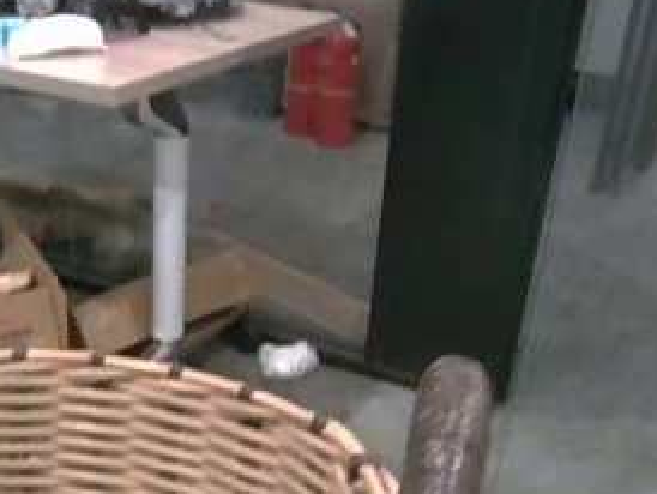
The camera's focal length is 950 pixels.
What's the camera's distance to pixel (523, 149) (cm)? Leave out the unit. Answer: 169.9
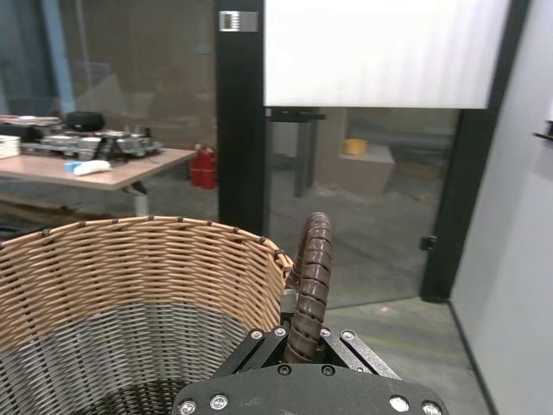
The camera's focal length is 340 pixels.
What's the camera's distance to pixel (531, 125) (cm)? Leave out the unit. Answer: 114.6
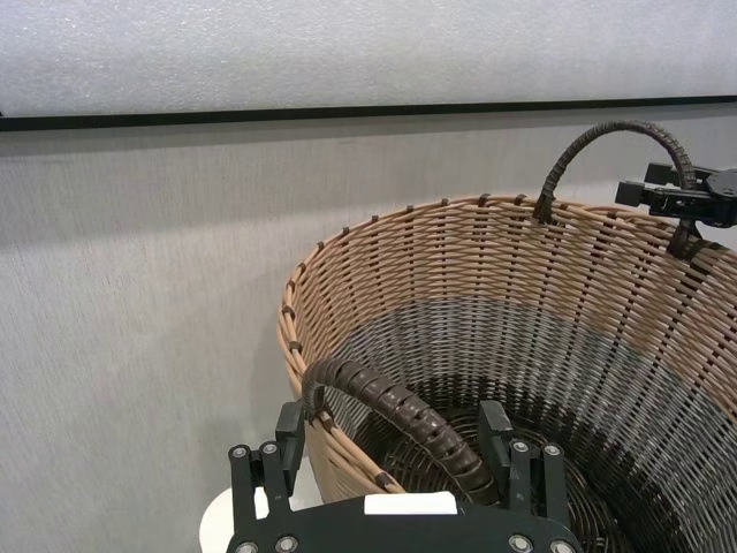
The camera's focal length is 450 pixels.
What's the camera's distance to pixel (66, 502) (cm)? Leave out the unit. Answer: 62.1
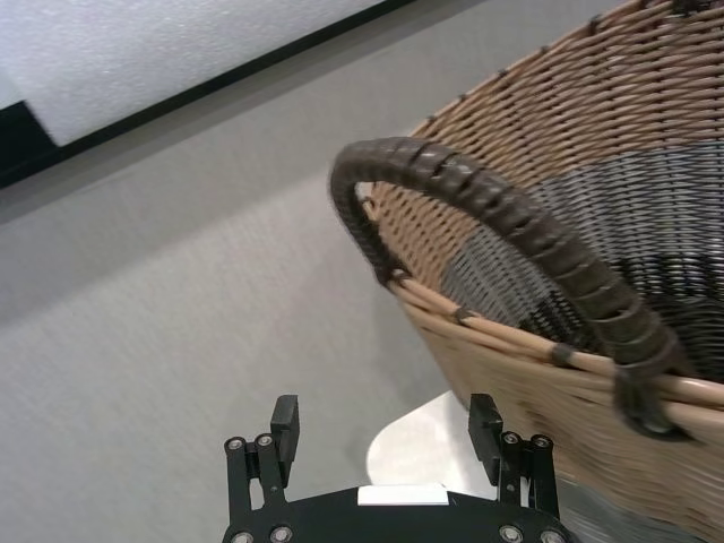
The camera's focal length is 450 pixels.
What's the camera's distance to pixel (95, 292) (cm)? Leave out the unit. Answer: 47.2
